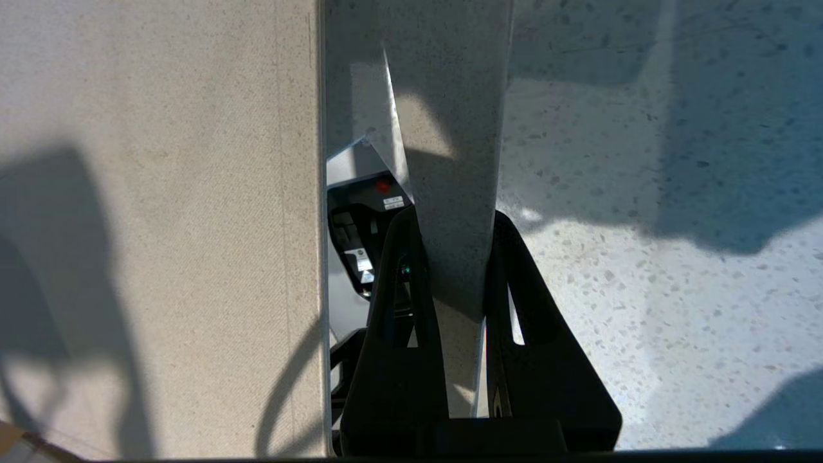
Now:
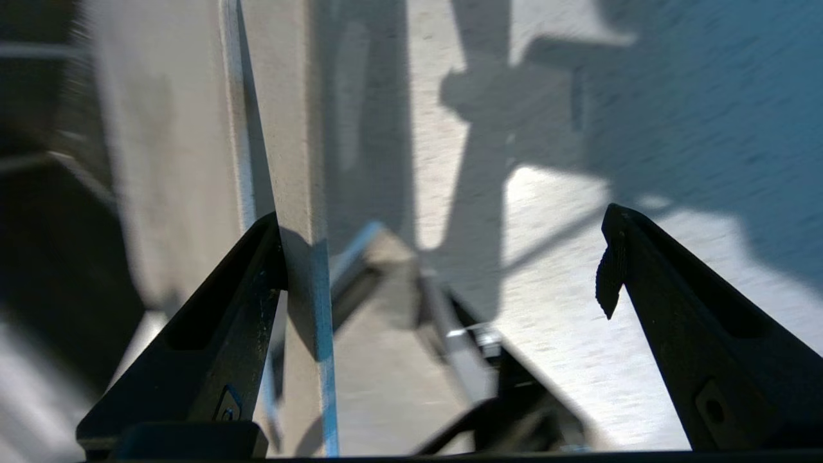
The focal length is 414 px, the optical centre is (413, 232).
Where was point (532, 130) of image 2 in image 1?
[649, 61]
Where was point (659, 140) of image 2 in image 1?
[801, 118]
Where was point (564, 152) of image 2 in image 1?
[677, 102]
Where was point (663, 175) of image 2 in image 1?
[781, 161]
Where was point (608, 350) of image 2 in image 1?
[617, 336]
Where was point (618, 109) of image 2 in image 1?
[776, 63]
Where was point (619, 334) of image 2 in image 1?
[637, 322]
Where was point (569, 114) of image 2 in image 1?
[710, 53]
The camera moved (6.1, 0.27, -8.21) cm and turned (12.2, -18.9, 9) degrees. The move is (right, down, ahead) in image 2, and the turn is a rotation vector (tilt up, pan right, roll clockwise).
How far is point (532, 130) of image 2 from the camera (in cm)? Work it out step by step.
Match in image 1: (649, 61)
Lens distortion: small
Without the rotation = (649, 61) rotated by (-12.2, 18.9, -9) degrees = (814, 73)
Disparity in x = 814 - 532 = 282 px
Pixels from centre = 814 - 413 = 401 px
Depth = (focal length * move right - pixels from centre * move ahead) / disparity = (414 * 6.1 - 401 * (-8.21)) / 282 = (2525.4 - (-3292.21)) / 282 = 5817.61 / 282 = 20.6 cm
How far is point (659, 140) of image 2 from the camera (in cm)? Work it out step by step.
Match in image 1: (801, 118)
Lens distortion: small
Without the rotation = (801, 118) rotated by (-12.2, 18.9, -9) degrees = (1107, 79)
Disparity in x = 1107 - 659 = 448 px
Pixels from centre = 1107 - 413 = 694 px
Depth = (focal length * move right - pixels from centre * move ahead) / disparity = (414 * 6.1 - 694 * (-8.21)) / 448 = (2525.4 - (-5697.74)) / 448 = 8223.14 / 448 = 18.4 cm
